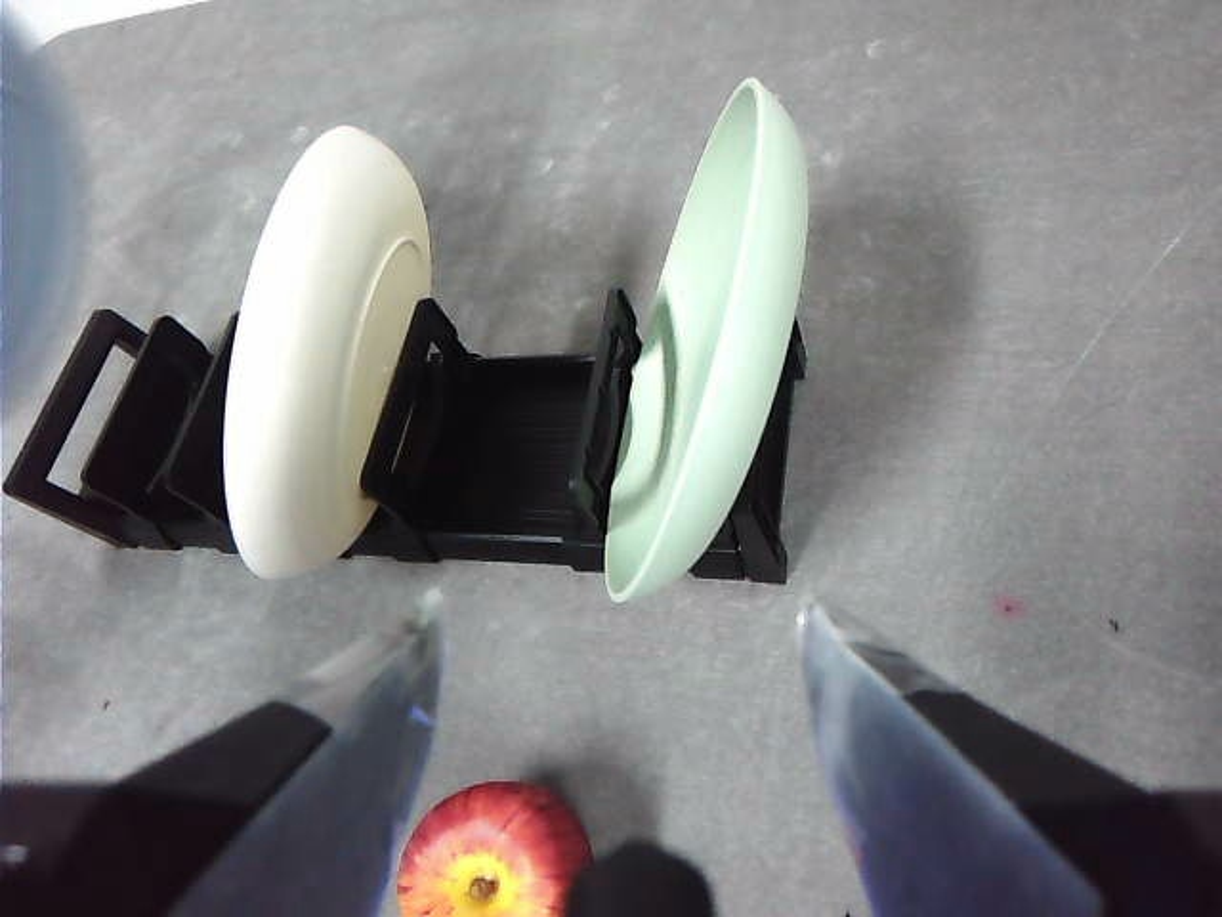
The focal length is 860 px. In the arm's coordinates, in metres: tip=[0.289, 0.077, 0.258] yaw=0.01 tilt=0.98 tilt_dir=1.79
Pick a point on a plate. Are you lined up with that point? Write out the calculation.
Plate: at (340, 268)
Where the gripper would land if it went straight down: (809, 883)
Gap right in the picture ≈ -0.128 m
Gap up in the picture ≈ 0.179 m
Picture right, in the arm's axes = (cos(yaw), sin(yaw)) = (cos(0.01), sin(0.01)) = (1.000, 0.010)
Picture up, in the arm's axes = (-sin(yaw), cos(yaw)) = (-0.010, 1.000)
Move = gap right × picture right + gap up × picture up = -0.128 × (1.000, 0.010) + 0.179 × (-0.010, 1.000) = (-0.130, 0.178) m
Goal = tip + move = (0.289, 0.077) + (-0.130, 0.178) = (0.159, 0.255) m
Distance to move = √((-0.130)² + 0.178²) = 0.220 m
Lined up (within 0.02 m)? 0.220 ≥ 0.02, so no
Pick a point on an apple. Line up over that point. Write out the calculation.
Apple: at (499, 849)
Where the gripper would land if it went straight down: (809, 883)
Gap right in the picture ≈ -0.099 m
Gap up in the picture ≈ 0.005 m
Picture right, in the arm's axes = (cos(yaw), sin(yaw)) = (cos(0.01), sin(0.01)) = (1.000, 0.010)
Picture up, in the arm's axes = (-sin(yaw), cos(yaw)) = (-0.010, 1.000)
Move = gap right × picture right + gap up × picture up = -0.099 × (1.000, 0.010) + 0.005 × (-0.010, 1.000) = (-0.099, 0.004) m
Goal = tip + move = (0.289, 0.077) + (-0.099, 0.004) = (0.190, 0.081) m
Distance to move = √((-0.099)² + 0.004²) = 0.099 m
Lined up before moving (within 0.02 m)? 0.099 ≥ 0.02, so no
